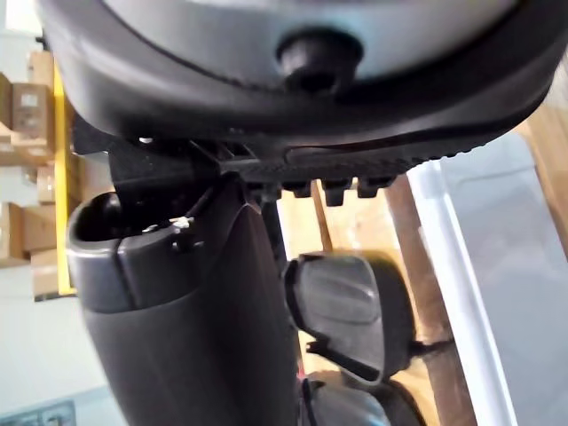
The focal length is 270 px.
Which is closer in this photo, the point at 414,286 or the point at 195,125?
the point at 195,125

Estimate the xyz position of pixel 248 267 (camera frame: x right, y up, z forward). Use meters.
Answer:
(-0.012, -0.014, 0.077)

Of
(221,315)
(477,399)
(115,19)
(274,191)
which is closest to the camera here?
(115,19)

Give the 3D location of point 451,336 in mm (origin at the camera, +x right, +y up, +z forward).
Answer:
(177, -131, 295)

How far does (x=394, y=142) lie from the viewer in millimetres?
66

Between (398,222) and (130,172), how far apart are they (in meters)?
0.28

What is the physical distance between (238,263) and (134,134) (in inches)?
1.59

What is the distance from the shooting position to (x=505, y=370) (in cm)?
26.3

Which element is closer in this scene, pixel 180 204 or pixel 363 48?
pixel 363 48

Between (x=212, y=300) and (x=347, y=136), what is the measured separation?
1.99 inches

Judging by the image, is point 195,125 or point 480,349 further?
point 480,349

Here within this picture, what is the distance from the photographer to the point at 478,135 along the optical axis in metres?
0.07

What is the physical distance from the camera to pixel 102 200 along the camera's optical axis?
0.07 m

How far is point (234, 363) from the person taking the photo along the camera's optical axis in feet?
0.24

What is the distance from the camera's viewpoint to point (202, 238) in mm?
63

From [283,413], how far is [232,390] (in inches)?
1.13

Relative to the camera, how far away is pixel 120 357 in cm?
6.5

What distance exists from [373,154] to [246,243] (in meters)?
0.04

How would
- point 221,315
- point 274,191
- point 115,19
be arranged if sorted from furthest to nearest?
1. point 274,191
2. point 221,315
3. point 115,19

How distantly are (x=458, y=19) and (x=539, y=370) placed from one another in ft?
1.31

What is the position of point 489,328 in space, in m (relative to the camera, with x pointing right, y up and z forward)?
(0.192, -0.107, 0.258)

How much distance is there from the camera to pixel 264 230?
0.09 meters

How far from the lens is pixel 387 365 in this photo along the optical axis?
0.972ft
